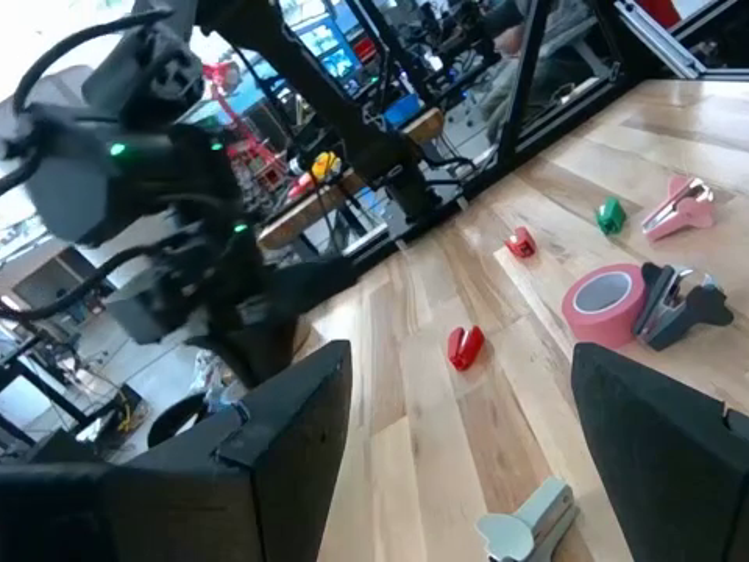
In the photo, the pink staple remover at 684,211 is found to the right of the gripper.
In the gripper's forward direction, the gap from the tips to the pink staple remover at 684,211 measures 282 mm.
